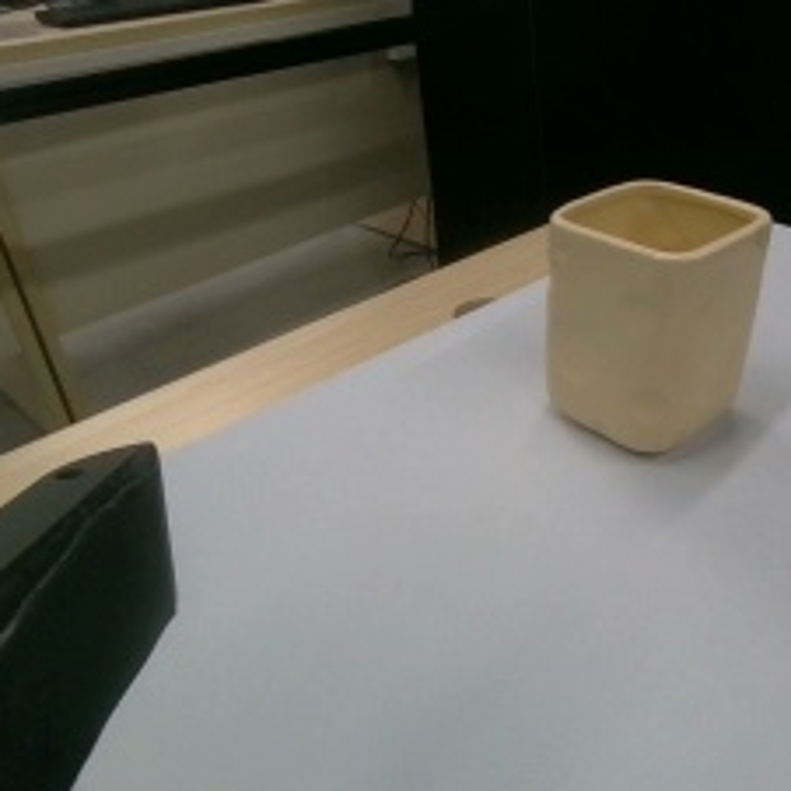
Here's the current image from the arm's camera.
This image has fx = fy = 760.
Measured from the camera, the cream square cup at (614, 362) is 356 millimeters away.
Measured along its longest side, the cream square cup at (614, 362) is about 136 millimeters.
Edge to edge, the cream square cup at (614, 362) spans 97 millimeters.
